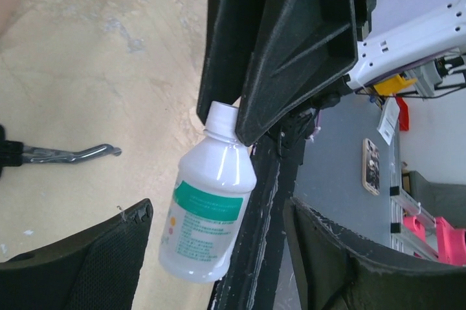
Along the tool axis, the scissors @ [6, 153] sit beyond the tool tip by 103 mm.
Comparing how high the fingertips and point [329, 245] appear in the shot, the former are higher.
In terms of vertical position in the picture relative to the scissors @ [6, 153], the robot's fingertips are further down.
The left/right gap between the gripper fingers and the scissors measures 218 mm left.
